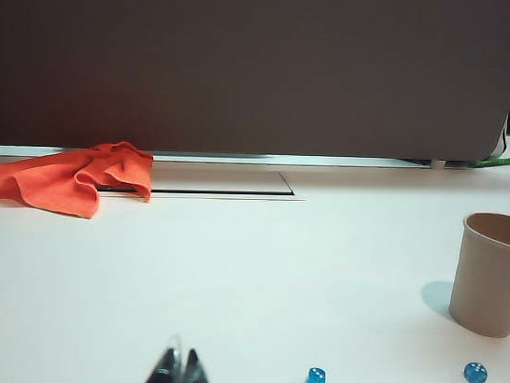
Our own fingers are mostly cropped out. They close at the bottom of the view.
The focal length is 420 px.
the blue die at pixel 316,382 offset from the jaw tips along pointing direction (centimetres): 14
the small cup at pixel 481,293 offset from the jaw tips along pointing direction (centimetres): 22
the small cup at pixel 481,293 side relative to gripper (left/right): right
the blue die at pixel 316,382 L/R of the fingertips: right
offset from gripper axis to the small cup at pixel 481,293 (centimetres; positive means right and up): [23, -17]
